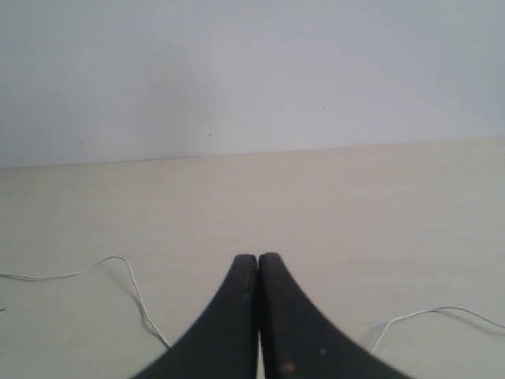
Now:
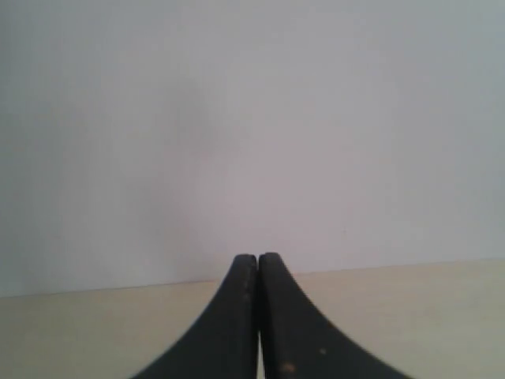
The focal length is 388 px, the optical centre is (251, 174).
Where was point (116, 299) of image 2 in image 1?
[88, 172]
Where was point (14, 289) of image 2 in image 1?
out of view
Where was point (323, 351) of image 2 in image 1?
on the gripper
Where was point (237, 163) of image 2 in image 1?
[217, 25]
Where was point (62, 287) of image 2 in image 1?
[32, 161]
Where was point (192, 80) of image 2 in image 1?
out of view
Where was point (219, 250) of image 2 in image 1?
[196, 126]
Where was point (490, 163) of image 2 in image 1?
[474, 35]
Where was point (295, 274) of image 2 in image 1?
[271, 154]
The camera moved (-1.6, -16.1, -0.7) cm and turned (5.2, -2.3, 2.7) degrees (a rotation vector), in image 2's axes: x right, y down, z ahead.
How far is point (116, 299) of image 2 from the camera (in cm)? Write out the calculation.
Match in image 1: (88, 172)
Lens distortion: small
Without the rotation = (88, 172) rotated by (-5.2, 2.3, -2.7) degrees = (106, 214)
Shift in y = 214 - 299 = -85 px
Pixels from centre = 214 - 174 = 40 px
Depth = (focal length * move down - pixels from centre * move ahead) / shift = (388 * (-16.1) - 40 * (-0.7)) / (-85) = (-6246.8 - (-28)) / (-85) = -6218.8 / (-85) = 73.2 cm
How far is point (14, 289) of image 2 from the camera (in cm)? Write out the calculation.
Match in image 1: out of view, so can't triangulate
Depth by eye: about 79.8 cm
